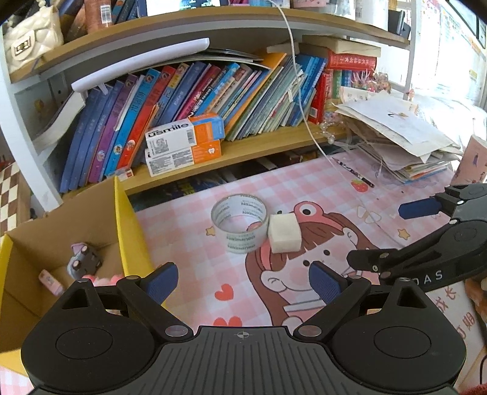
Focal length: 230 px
The block located at (285, 231) — how wide is it in reality?
Answer:
4.7 centimeters
Need the farther of the block located at (285, 231) and the tape roll from the camera.
Answer:
The tape roll
